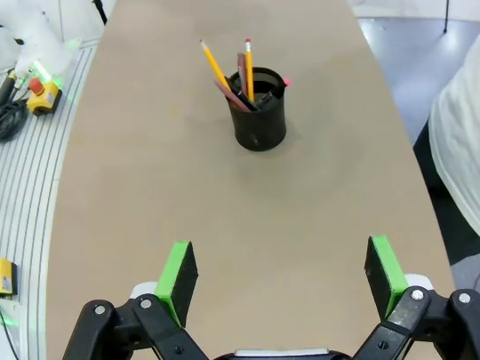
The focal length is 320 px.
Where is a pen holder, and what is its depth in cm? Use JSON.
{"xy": [259, 129], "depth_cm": 45.0}
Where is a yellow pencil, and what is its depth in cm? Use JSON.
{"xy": [217, 70], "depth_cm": 40.1}
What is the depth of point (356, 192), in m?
0.453
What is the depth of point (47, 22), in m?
0.710
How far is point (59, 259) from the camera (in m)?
0.408
